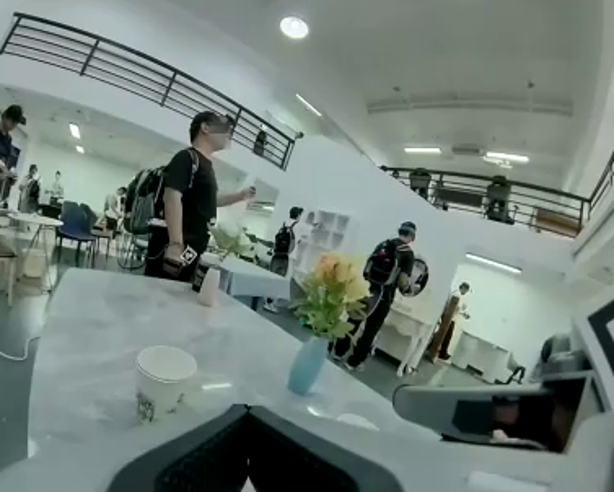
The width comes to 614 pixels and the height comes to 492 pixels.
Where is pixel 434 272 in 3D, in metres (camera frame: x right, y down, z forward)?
(1.788, 0.334, 3.394)

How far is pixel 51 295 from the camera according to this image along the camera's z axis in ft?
4.72

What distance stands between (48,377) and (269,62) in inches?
247.62

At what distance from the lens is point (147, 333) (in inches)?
16.54

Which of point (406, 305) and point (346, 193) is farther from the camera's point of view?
point (346, 193)

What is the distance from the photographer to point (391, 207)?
13.006 ft

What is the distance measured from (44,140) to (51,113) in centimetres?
85.1

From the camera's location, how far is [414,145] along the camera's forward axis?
703.9cm

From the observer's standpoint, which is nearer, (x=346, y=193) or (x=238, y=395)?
(x=238, y=395)

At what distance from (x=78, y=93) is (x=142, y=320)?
449.9 centimetres

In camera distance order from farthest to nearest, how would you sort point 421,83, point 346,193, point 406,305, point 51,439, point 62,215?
point 421,83
point 346,193
point 406,305
point 62,215
point 51,439

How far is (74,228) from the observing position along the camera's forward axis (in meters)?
2.18

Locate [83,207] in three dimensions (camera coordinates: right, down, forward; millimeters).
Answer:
(-2826, -619, 2390)

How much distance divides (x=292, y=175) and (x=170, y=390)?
5.51 metres

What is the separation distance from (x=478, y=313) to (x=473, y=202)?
2.23 metres

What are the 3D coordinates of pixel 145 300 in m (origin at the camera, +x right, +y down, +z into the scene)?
(-0.448, 0.145, 0.578)

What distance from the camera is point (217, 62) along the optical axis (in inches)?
164.83

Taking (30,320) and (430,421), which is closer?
(430,421)

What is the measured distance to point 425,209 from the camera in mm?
3715

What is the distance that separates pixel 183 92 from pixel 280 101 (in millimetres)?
2305

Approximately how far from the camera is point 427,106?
20.104ft

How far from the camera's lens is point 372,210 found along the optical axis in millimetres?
4107

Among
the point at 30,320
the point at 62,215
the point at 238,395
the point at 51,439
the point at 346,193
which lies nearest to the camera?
the point at 51,439
